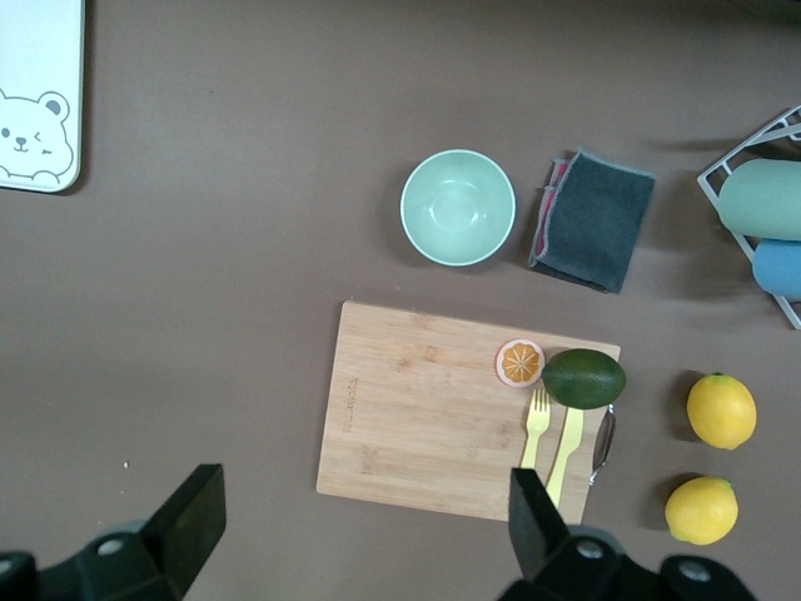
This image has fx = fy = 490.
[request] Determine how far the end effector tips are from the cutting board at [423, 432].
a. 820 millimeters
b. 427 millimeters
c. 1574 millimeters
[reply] b.
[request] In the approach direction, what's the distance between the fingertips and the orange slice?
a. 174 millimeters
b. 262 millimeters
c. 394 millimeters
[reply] c.
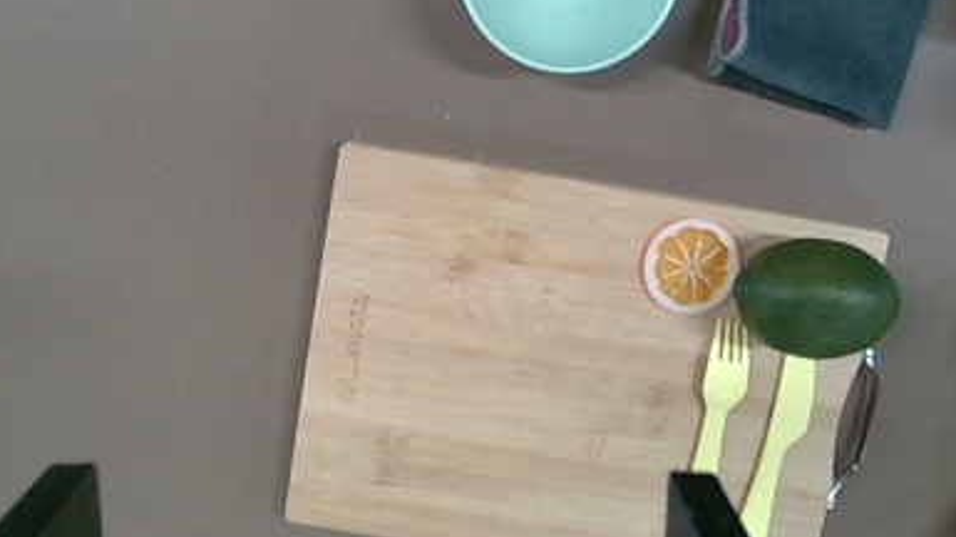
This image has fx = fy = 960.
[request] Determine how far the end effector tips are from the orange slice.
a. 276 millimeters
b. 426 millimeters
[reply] b.
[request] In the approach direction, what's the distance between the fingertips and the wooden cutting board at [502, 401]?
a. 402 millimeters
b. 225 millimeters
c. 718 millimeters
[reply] a.
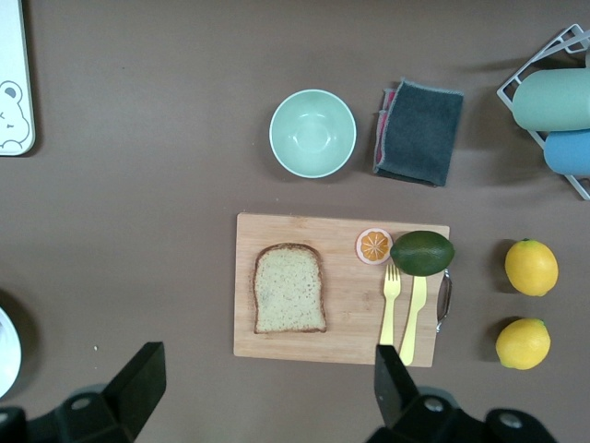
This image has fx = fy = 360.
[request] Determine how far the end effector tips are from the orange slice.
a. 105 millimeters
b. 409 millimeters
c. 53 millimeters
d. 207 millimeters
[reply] b.
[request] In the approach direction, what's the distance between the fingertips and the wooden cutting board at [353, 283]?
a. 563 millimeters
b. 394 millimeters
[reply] b.
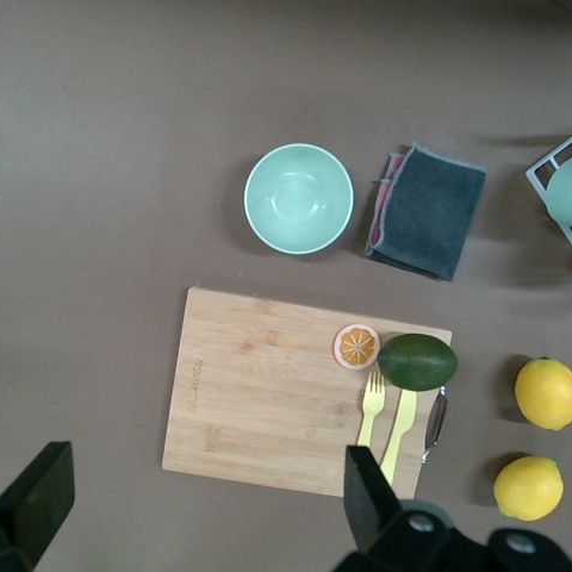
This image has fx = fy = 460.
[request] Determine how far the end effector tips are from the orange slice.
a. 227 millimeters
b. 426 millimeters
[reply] b.
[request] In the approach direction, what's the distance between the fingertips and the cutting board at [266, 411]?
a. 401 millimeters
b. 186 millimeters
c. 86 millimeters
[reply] a.
